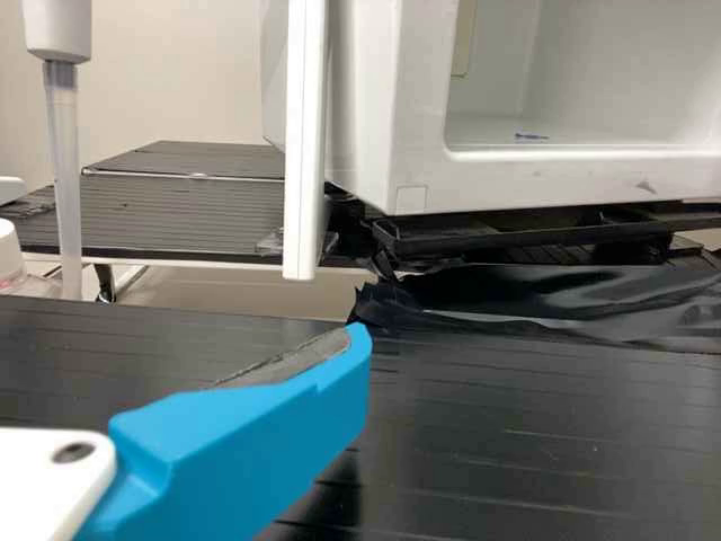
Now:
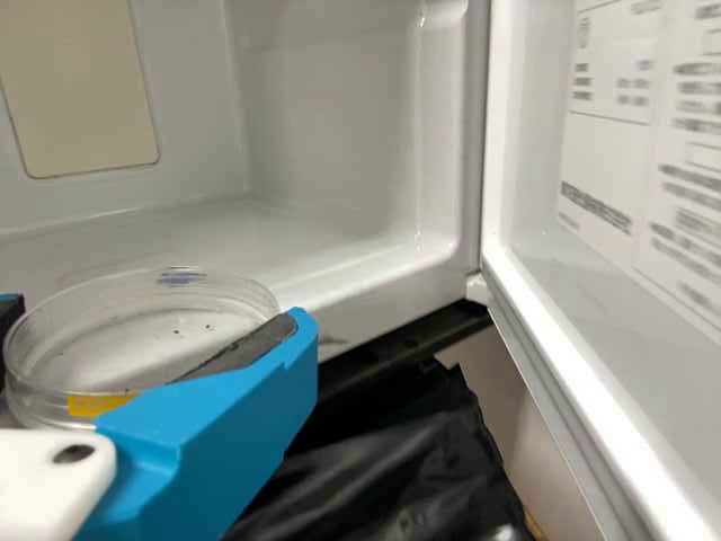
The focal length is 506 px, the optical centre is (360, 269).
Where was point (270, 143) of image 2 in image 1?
[557, 71]
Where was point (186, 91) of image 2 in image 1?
[500, 23]
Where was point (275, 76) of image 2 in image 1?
[580, 15]
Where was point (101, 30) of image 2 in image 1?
out of view
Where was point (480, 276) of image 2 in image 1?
out of view
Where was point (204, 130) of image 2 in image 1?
[503, 56]
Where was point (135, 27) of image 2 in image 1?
out of view
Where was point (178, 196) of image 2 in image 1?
[470, 105]
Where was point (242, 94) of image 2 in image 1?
[540, 31]
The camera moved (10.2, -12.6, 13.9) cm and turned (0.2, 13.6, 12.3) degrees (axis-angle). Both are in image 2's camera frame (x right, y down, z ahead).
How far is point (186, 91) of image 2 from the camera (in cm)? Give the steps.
Match in image 1: (500, 23)
Lens distortion: small
Corrected for the turn = (500, 23) rotated by (-0.2, -13.6, -12.3) degrees = (324, 20)
Parallax in x = 324 - 186 = 138 px
Pixels from centre = 324 - 360 = -36 px
Depth = (focal length * move right - pixels from centre * move ahead) / parallax = (506 * 10.2 - (-36) * 13.9) / 138 = (5161.2 - (-500.4)) / 138 = 5661.6 / 138 = 41.0 cm
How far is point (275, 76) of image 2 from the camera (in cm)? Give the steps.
Match in image 1: (580, 15)
Lens distortion: small
Corrected for the turn = (580, 15) rotated by (-0.2, -13.6, -12.3) degrees = (395, 6)
Parallax in x = 395 - 275 = 120 px
Pixels from centre = 395 - 360 = 35 px
Depth = (focal length * move right - pixels from centre * move ahead) / parallax = (506 * 10.2 - 35 * 13.9) / 120 = (5161.2 - 486.5) / 120 = 4674.7 / 120 = 39.0 cm
